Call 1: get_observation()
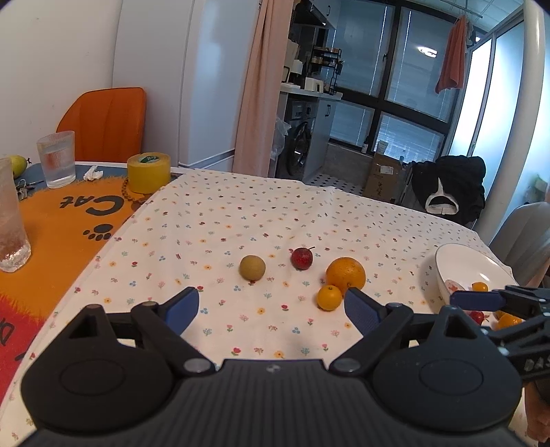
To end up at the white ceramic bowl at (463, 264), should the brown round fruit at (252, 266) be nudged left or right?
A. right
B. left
A.
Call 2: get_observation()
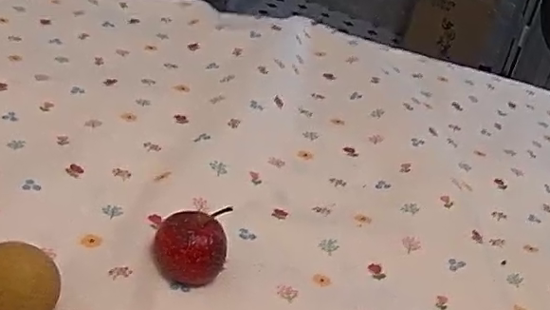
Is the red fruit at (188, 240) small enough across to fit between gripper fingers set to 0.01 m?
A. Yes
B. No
B.
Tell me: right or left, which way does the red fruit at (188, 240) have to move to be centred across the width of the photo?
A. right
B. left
A.
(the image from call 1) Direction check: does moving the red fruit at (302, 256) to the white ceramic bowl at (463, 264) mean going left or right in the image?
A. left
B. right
B.
